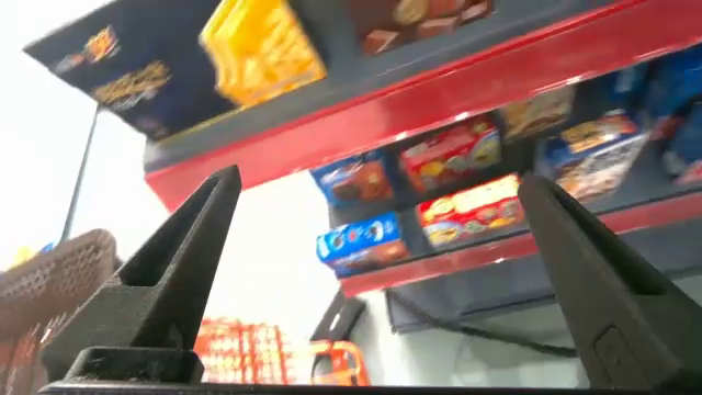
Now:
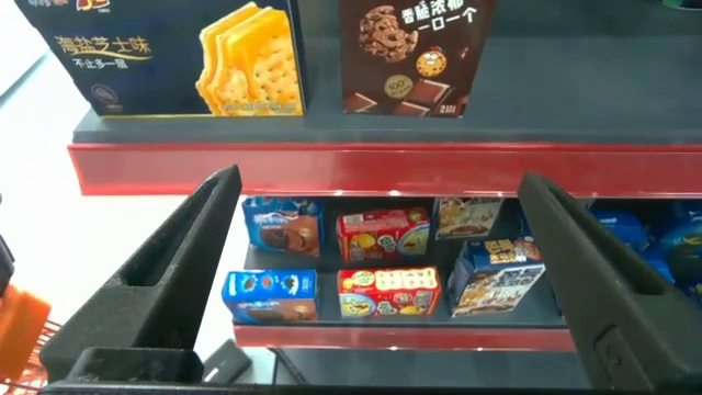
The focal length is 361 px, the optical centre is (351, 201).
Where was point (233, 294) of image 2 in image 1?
[326, 254]
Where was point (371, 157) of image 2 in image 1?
[407, 94]
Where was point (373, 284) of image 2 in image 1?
[453, 209]
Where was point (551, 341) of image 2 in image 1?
[669, 213]
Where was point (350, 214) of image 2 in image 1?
[412, 146]
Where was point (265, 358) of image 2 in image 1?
[376, 298]
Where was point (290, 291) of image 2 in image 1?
[375, 238]
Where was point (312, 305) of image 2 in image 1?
[400, 244]
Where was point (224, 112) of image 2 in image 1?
[254, 101]
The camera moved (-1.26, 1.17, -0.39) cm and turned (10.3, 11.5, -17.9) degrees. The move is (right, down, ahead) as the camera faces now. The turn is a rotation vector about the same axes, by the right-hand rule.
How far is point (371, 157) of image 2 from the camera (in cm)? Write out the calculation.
Same point in image 1: (407, 94)
Lens distortion: small
With the camera's turn undone = (407, 94) rotated by (-10.3, -11.5, 17.9) degrees = (353, 172)
Shift in x = 353 - 371 = -18 px
Pixels from centre = 353 - 351 = 2 px
Depth = (focal length * move right - pixels from centre * move ahead) / shift = (361 * (-1.26) - 2 * (-0.39)) / (-18) = (-454.86 - (-0.78)) / (-18) = -454.08 / (-18) = 25.2 cm
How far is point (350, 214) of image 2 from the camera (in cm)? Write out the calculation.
Same point in image 1: (412, 146)
Lens distortion: small
With the camera's turn undone = (412, 146) rotated by (-10.3, -11.5, 17.9) degrees = (343, 221)
Shift in x = 343 - 350 = -7 px, too small to triangulate
Depth: about 60.9 cm
